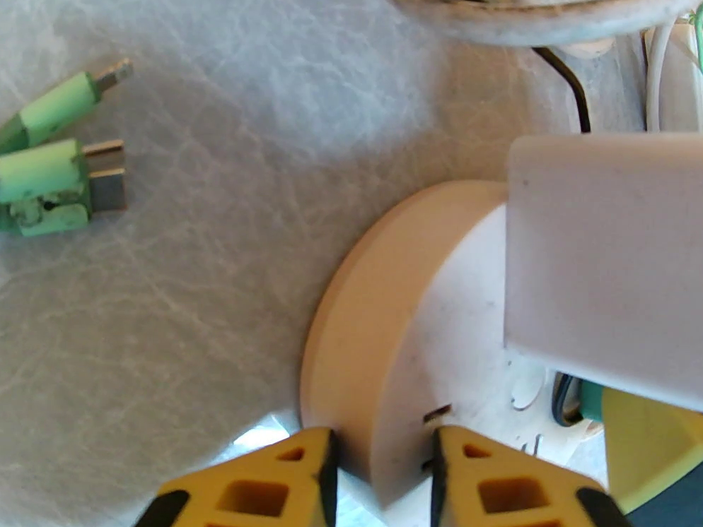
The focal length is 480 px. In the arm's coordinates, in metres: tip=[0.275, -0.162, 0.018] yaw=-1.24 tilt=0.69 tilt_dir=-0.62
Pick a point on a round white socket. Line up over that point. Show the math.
Round white socket: at (402, 303)
Going straight down, the gripper lands at: (343, 419)
Error right in the image ≈ 0.006 m
Error up in the image ≈ 0.027 m
Image right, in the arm's axes = (cos(yaw), sin(yaw)) = (cos(-1.24), sin(-1.24)) = (0.325, -0.946)
Image up, in the arm's axes = (-sin(yaw), cos(yaw)) = (0.946, 0.325)
Move = error right · image right + error up · image up = 0.006 · (0.325, -0.946) + 0.027 · (0.946, 0.325) = (0.027, 0.003) m
New position = tip + move = (0.275, -0.162) + (0.027, 0.003) = (0.302, -0.159) m
Distance to move = √(0.027² + 0.003²) = 0.027 m
Lined up to begin with (within 0.02 m)? 0.027 ≥ 0.02, so no
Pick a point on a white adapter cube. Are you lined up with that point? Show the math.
White adapter cube: at (628, 268)
Going straight down, the gripper lands at: (343, 419)
Error right in the image ≈ 0.033 m
Error up in the image ≈ 0.035 m
Image right, in the arm's axes = (cos(yaw), sin(yaw)) = (cos(-1.24), sin(-1.24)) = (0.325, -0.946)
Image up, in the arm's axes = (-sin(yaw), cos(yaw)) = (0.946, 0.325)
Move = error right · image right + error up · image up = 0.033 · (0.325, -0.946) + 0.035 · (0.946, 0.325) = (0.044, -0.020) m
New position = tip + move = (0.275, -0.162) + (0.044, -0.020) = (0.319, -0.182) m
Distance to move = √(0.044² + (-0.020)²) = 0.048 m
Lined up (within 0.02 m)? 0.048 ≥ 0.02, so no
